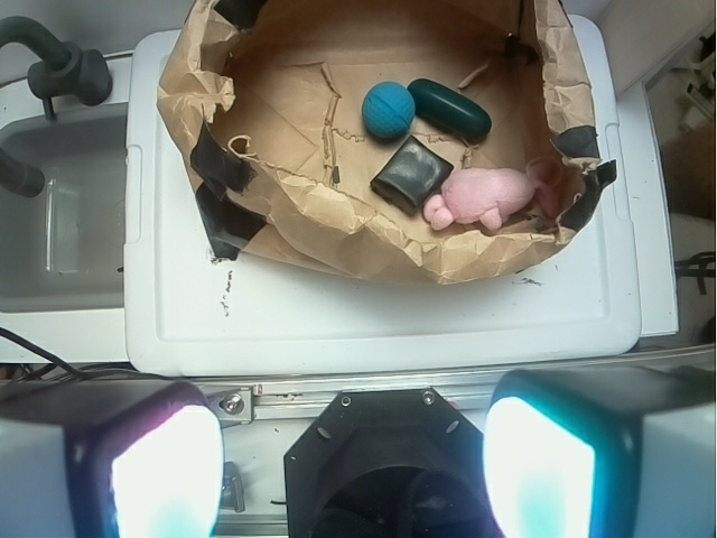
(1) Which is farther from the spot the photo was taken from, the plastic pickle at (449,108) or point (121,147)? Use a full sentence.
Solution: From the camera's viewpoint, the farther of the plastic pickle at (449,108) and point (121,147) is point (121,147).
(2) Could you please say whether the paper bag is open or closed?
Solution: The paper bag is open.
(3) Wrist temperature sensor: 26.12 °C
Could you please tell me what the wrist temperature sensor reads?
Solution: The wrist temperature sensor reads 26.12 °C.
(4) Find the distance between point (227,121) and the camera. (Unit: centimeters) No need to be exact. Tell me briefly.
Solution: Point (227,121) has a depth from the camera of 31 centimetres.
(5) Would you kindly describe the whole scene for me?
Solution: A crinkled brown paper bag patched with black tape sits on a white plastic lid, and inside it are a blue ball, a dark green rounded object, a black square item and a pink soft-looking toy. To the left there is a grey sink with a dark faucet. Along the bottom edge are dark gripper parts with brightly glowing lights on both sides.
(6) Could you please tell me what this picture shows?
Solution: It shows a brown paper bag holding a few small objects, resting on a white plastic surface beside a grey sink, with parts of a gripper visible in the foreground.
